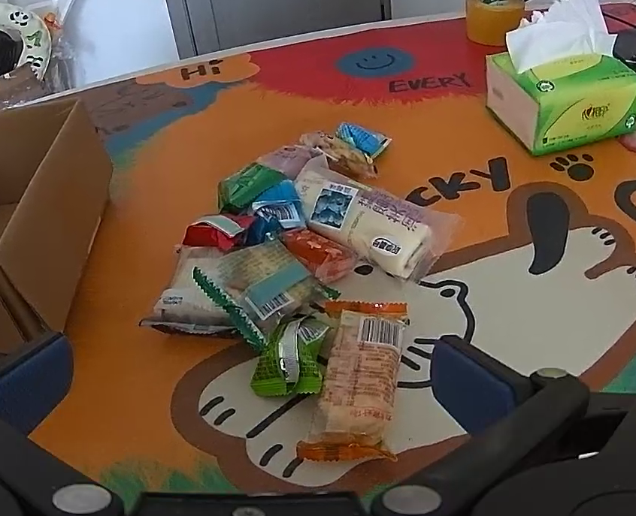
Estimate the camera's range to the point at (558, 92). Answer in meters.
0.427 m
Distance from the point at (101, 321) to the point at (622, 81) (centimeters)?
47.3 cm
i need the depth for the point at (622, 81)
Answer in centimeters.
43.5 cm
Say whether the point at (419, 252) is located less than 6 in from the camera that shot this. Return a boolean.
False
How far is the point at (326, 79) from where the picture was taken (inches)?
24.0 in
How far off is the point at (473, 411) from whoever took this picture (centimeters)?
11.2 cm
